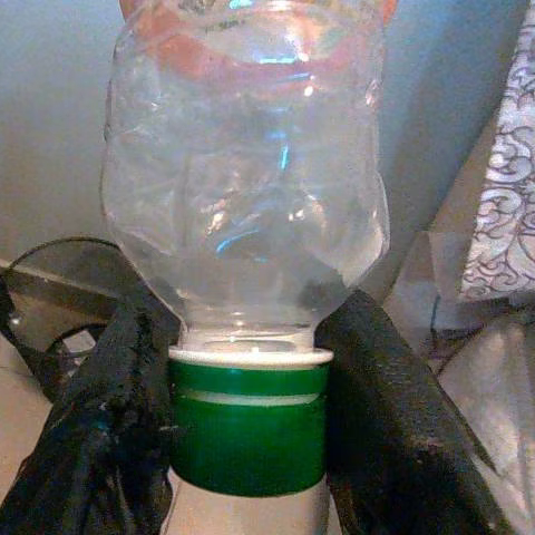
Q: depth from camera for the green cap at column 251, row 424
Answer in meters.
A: 0.065 m.
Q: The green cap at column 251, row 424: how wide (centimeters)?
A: 2.2 cm.
